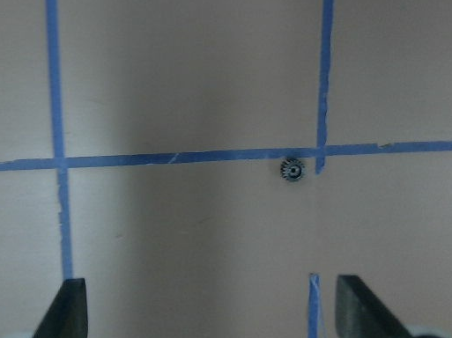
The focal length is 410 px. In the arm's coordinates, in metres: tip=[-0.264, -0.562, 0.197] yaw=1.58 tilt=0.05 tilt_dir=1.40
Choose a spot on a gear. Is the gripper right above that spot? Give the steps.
Gear: pixel (292, 170)
Where the gripper would land: (179, 170)
Gap right in the picture: about 0.108 m
Gap up in the picture: about -0.002 m
Picture right, in the arm's axes = (cos(yaw), sin(yaw)) = (cos(1.58), sin(1.58)) = (-0.009, 1.000)
Picture up, in the arm's axes = (-sin(yaw), cos(yaw)) = (-1.000, -0.009)
Move = gap right * picture right + gap up * picture up = 0.108 * (-0.009, 1.000) + (-0.002) * (-1.000, -0.009) = (0.001, 0.108) m
Target = tip + move = (-0.264, -0.562) + (0.001, 0.108) = (-0.263, -0.454) m
Length of the move = sqrt(0.001^2 + 0.108^2) = 0.108 m
Lined up (within 0.02 m)? 0.108 >= 0.02, so no
